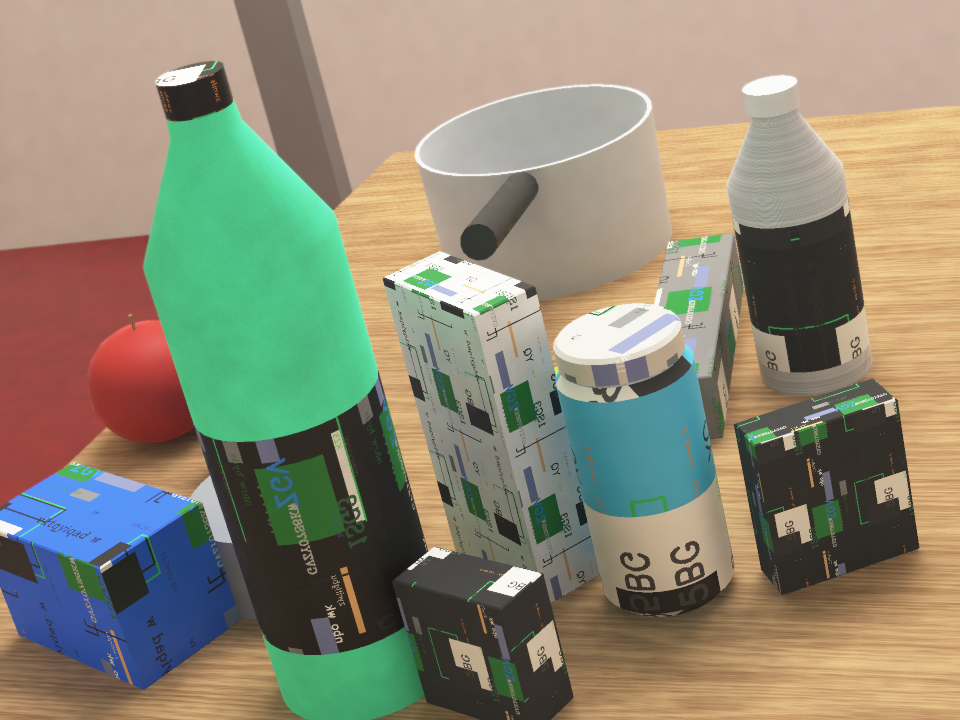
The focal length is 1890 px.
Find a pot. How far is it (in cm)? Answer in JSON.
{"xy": [566, 201], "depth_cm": 126.4}
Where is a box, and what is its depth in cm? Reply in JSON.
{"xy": [493, 417], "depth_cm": 90.9}
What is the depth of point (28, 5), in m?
4.22
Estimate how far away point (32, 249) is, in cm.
450.8
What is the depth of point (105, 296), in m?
4.11
